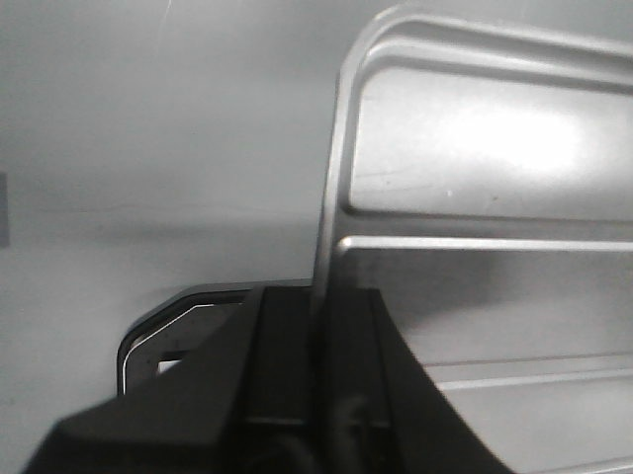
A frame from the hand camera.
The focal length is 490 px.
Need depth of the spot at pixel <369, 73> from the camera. 13.4 centimeters
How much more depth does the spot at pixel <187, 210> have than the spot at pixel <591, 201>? 79.6 centimeters
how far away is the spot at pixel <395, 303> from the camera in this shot 14.7 centimeters
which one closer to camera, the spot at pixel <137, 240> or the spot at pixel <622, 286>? the spot at pixel <622, 286>
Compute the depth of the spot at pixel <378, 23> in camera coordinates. 12.3 centimeters
